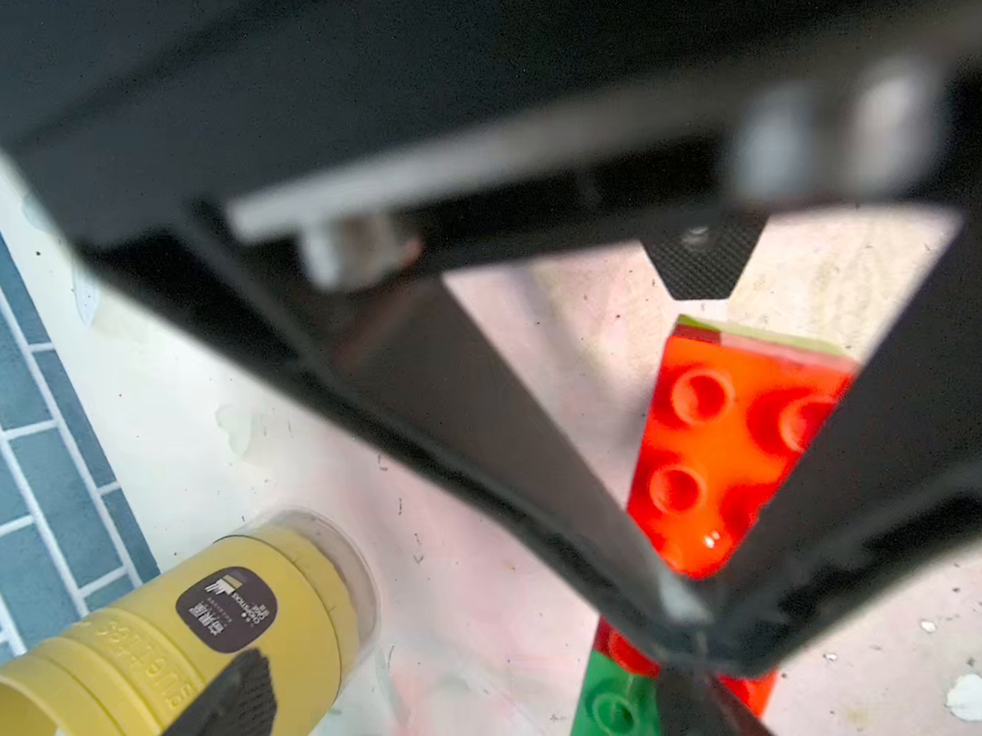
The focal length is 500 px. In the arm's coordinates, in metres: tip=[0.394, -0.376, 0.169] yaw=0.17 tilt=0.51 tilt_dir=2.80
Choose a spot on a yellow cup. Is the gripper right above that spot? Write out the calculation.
Yellow cup: at (66, 714)
Spot straight below the gripper: (611, 412)
Error right in the picture: about -0.144 m
Error up in the picture: about -0.072 m
Picture right, in the arm's axes = (cos(yaw), sin(yaw)) = (cos(0.17), sin(0.17)) = (0.986, 0.169)
Picture up, in the arm's axes = (-sin(yaw), cos(yaw)) = (-0.169, 0.986)
Move = error right * picture right + error up * picture up = -0.144 * (0.986, 0.169) + (-0.072) * (-0.169, 0.986) = (-0.130, -0.095) m
New position = tip + move = (0.394, -0.376) + (-0.130, -0.095) = (0.264, -0.471) m
Length of the move = sqrt((-0.130)^2 + (-0.095)^2) = 0.161 m
Lined up (within 0.02 m)? 0.161 >= 0.02, so no
